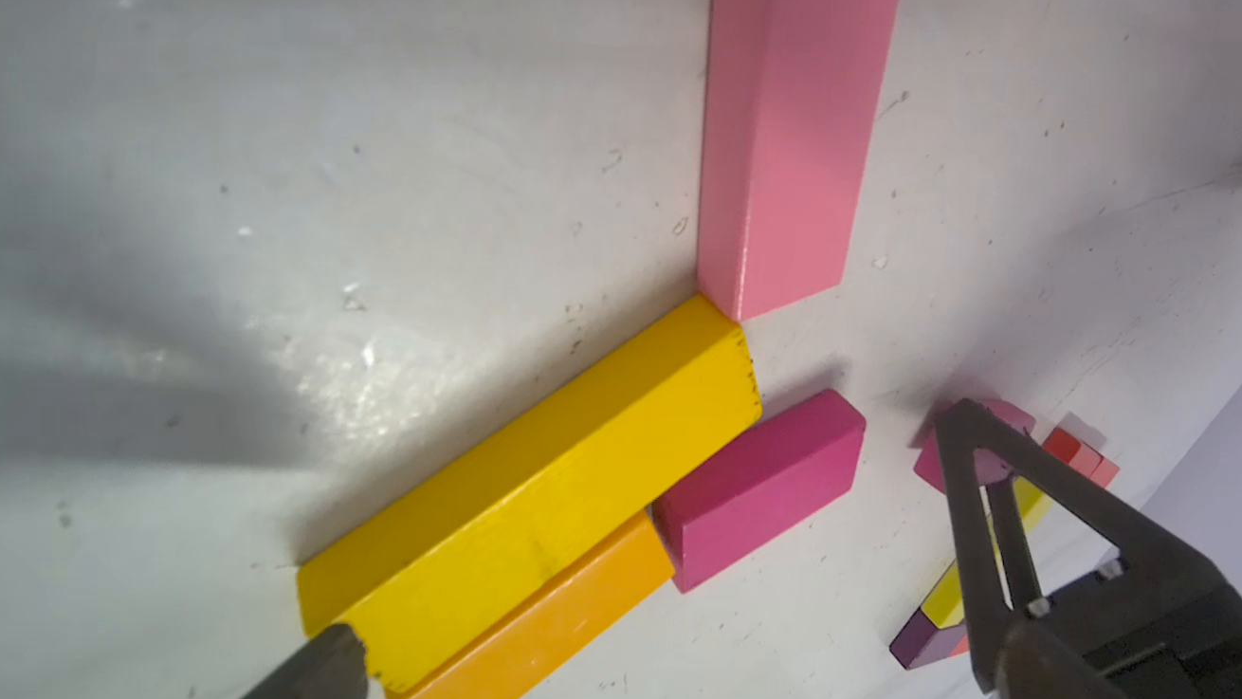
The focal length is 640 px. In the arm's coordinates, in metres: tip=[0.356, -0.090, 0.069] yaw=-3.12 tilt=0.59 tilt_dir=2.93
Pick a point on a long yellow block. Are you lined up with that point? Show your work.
Long yellow block: at (454, 554)
Where the gripper would land: (582, 484)
Offset right in the image ≈ -0.025 m
Offset up in the image ≈ -0.002 m
Image right, in the arm's axes = (cos(yaw), sin(yaw)) = (cos(-3.12), sin(-3.12)) = (-1.000, -0.022)
Image up, in the arm's axes = (-sin(yaw), cos(yaw)) = (0.022, -1.000)
Move = offset right · image right + offset up · image up = -0.025 · (-1.000, -0.022) + (-0.002) · (0.022, -1.000) = (0.025, 0.003) m
New position = tip + move = (0.356, -0.090) + (0.025, 0.003) = (0.381, -0.087) m
Length of the move = √(0.025² + 0.003²) = 0.025 m
Lined up (within 0.02 m)? 0.025 ≥ 0.02, so no
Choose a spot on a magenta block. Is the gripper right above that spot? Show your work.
Magenta block: at (928, 451)
Where the gripper would land: (582, 484)
Offset right in the image ≈ 0.139 m
Offset up in the image ≈ -0.084 m (measured in the arm's xy plane; from this camera angle, the point appears above the landing spot)
Image right, in the arm's axes = (cos(yaw), sin(yaw)) = (cos(-3.12), sin(-3.12)) = (-1.000, -0.022)
Image up, in the arm's axes = (-sin(yaw), cos(yaw)) = (0.022, -1.000)
Move = offset right · image right + offset up · image up = 0.139 · (-1.000, -0.022) + (-0.084) · (0.022, -1.000) = (-0.141, 0.081) m
New position = tip + move = (0.356, -0.090) + (-0.141, 0.081) = (0.215, -0.009) m
Length of the move = √((-0.141)² + 0.081²) = 0.163 m
Lined up (within 0.02 m)? 0.163 ≥ 0.02, so no
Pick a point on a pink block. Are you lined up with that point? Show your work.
Pink block: at (802, 1)
Where the gripper would land: (582, 484)
Offset right in the image ≈ 0.043 m
Offset up in the image ≈ 0.076 m
Image right, in the arm's axes = (cos(yaw), sin(yaw)) = (cos(-3.12), sin(-3.12)) = (-1.000, -0.022)
Image up, in the arm's axes = (-sin(yaw), cos(yaw)) = (0.022, -1.000)
Move = offset right · image right + offset up · image up = 0.043 · (-1.000, -0.022) + 0.076 · (0.022, -1.000) = (-0.041, -0.077) m
New position = tip + move = (0.356, -0.090) + (-0.041, -0.077) = (0.315, -0.167) m
Length of the move = √((-0.041)² + (-0.077)²) = 0.087 m
Lined up (within 0.02 m)? 0.087 ≥ 0.02, so no
